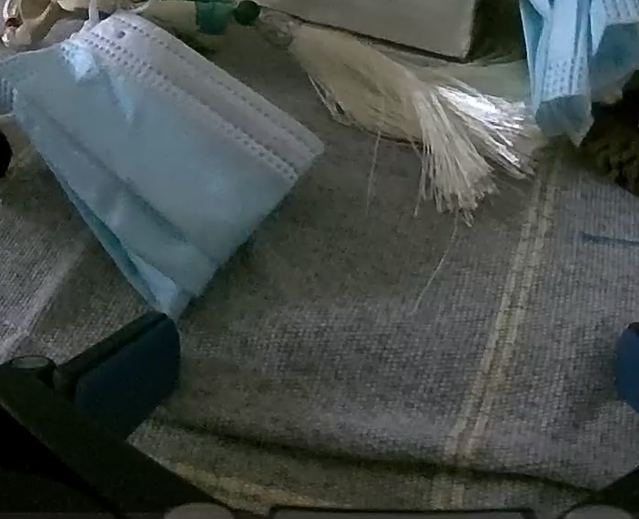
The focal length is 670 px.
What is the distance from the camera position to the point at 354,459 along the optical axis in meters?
0.142

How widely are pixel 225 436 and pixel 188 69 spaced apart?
0.092 meters

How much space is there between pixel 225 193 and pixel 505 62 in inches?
4.17

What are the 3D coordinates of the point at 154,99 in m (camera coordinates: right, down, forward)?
(-0.043, -0.040, 0.167)

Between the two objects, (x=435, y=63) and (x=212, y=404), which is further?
(x=435, y=63)

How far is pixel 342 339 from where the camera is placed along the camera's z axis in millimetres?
158

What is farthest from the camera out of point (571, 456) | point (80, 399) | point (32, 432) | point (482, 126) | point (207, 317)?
point (482, 126)

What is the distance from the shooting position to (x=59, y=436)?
7.5 centimetres

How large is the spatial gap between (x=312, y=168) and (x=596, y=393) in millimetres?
98

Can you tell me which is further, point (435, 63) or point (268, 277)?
point (435, 63)

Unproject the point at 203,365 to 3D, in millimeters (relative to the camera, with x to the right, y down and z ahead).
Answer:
(-27, 25, 157)

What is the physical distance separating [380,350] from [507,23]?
0.440 feet

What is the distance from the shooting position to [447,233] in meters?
0.175

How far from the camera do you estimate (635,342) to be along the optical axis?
126mm

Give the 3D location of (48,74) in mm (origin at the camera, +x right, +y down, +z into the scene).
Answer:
(-76, -49, 173)

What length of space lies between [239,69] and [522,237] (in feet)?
0.354

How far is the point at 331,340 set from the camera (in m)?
0.159

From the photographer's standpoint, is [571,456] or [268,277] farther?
[268,277]

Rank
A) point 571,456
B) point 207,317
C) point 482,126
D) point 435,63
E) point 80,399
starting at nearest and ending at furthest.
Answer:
1. point 80,399
2. point 571,456
3. point 207,317
4. point 482,126
5. point 435,63

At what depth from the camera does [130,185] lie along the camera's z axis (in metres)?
0.159

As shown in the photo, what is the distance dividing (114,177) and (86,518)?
0.377ft

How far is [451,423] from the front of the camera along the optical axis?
0.473 feet

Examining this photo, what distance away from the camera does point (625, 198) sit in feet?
0.577
